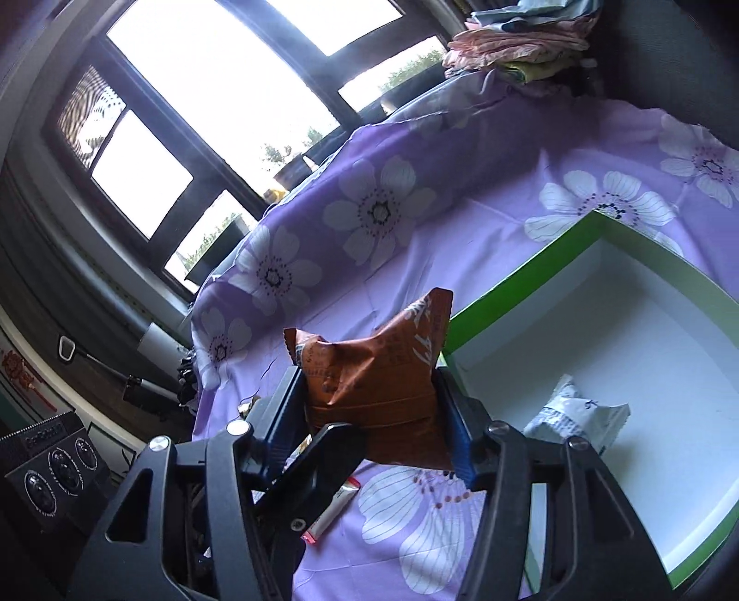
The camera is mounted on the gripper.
Question: What's the distance to the green box near 507,282 from the camera position?
Answer: about 22.1 centimetres

Question: Looking at this photo, what's the depth of point 251,105?
Answer: about 96.1 centimetres

Question: Guess how far the white packet near 572,416 is from the lens.
Answer: about 13.3 centimetres

Question: Distance of point 290,424 from the lens?
Answer: about 8.5 centimetres

Question: Distance of point 203,144 from camera < 200 centimetres?
Answer: yes

Question: Where along the depth axis is point 456,132, counting from the camera?
Answer: about 46.3 centimetres

Question: As seen in the photo, which lies farther from the camera: point 185,495 or point 429,334?
Answer: point 429,334

Question: Range to point 399,330?
Answer: about 9.8 centimetres

